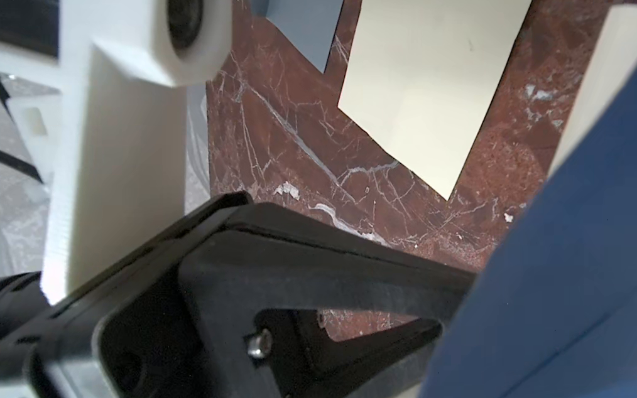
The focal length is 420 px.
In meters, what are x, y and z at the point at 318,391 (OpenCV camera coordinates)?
(0.001, 0.056, 0.128)

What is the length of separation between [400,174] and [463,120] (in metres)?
0.071

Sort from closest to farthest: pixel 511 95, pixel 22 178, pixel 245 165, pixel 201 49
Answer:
pixel 201 49 < pixel 511 95 < pixel 245 165 < pixel 22 178

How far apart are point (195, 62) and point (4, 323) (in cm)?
9.6

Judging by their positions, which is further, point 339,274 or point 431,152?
point 431,152

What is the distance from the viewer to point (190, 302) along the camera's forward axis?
111 mm

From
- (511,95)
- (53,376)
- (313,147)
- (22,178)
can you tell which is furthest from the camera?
(22,178)

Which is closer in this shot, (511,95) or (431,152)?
(511,95)

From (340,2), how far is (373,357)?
0.318 metres

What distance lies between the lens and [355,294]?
109 millimetres

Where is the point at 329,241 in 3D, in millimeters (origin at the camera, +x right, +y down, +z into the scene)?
(4, 12, 123)

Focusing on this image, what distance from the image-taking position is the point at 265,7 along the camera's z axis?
0.464 m

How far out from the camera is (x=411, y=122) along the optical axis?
31.9cm

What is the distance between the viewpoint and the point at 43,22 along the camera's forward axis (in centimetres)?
10.4

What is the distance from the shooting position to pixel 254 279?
0.354 feet

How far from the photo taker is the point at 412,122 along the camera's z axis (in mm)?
317

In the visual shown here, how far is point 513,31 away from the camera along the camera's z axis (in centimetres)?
24.3

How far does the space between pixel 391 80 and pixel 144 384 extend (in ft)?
0.921

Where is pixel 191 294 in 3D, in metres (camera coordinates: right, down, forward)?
(-0.030, 0.022, 0.110)

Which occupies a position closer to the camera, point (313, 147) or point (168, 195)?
point (168, 195)

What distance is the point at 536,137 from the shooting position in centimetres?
23.7

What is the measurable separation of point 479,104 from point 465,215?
2.75 inches

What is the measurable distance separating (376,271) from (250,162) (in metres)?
0.454
